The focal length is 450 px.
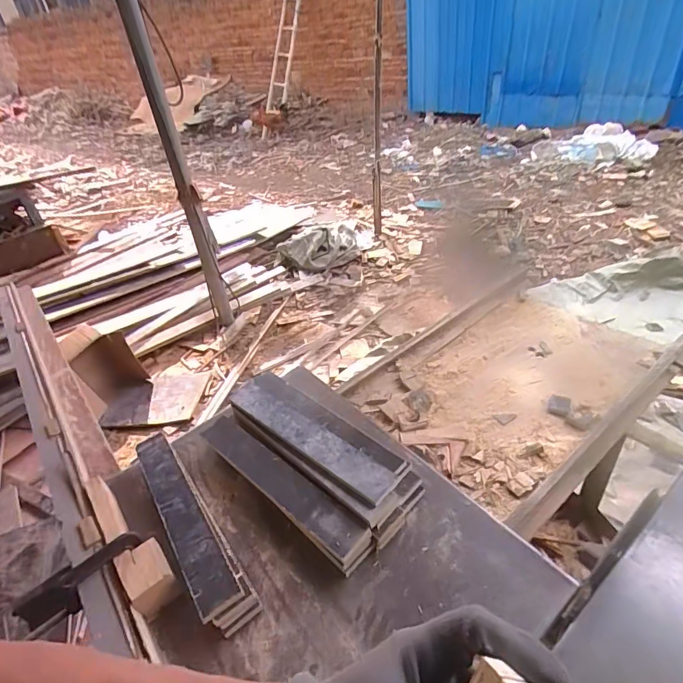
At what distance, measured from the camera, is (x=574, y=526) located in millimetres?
1249

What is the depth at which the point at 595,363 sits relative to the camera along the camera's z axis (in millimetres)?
1105

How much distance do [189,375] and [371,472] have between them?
1.793m

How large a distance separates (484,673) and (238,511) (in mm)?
675

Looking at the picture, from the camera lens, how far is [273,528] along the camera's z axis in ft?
2.637

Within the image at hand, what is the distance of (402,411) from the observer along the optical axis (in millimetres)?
1043

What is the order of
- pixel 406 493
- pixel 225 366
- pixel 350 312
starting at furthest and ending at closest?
1. pixel 350 312
2. pixel 225 366
3. pixel 406 493

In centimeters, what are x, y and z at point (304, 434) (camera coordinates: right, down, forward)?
(-7.1, 17.6, 84.7)

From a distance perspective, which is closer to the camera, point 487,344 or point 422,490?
point 422,490

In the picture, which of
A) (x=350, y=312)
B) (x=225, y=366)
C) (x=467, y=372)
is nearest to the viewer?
(x=467, y=372)

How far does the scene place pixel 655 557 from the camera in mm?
663

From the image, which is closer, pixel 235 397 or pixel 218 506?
pixel 218 506

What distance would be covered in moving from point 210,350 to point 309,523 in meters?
1.916

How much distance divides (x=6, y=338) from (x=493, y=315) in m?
2.212

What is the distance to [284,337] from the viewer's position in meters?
2.566

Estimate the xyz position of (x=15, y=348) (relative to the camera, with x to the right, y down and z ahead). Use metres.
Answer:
(-1.522, 0.032, 2.092)

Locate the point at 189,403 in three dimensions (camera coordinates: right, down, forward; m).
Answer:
(-0.729, 0.299, 2.143)

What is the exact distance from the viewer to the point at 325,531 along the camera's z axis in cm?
71.0

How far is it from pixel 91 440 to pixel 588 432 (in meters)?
1.082

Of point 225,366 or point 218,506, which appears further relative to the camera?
point 225,366

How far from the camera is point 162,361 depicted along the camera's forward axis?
2581 mm

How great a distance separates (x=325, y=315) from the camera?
9.181 feet

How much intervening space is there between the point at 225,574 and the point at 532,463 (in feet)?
2.011
